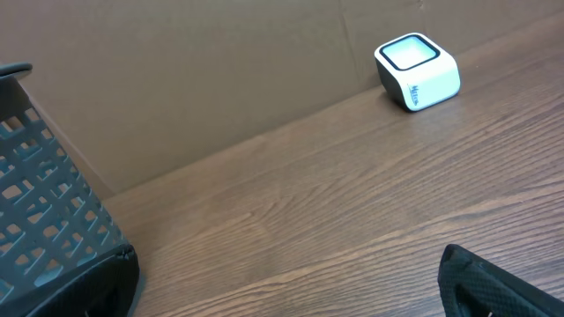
Operator: What distance separates pixel (238, 209) from pixel (184, 274)?
[A] 116mm [B] 57mm
Robot: A
Operator: Which is nearer in depth, pixel (184, 274) or pixel (238, 209)?
[A] pixel (184, 274) [B] pixel (238, 209)
Robot: A
Operator: If I'm looking through this camera, how far away is pixel (10, 98)?
[A] 143mm [B] 260mm
Robot: B
Operator: Can you tell how far pixel (372, 262) is from the camera?
[A] 2335mm [B] 1141mm [C] 558mm [D] 273mm
Robot: D
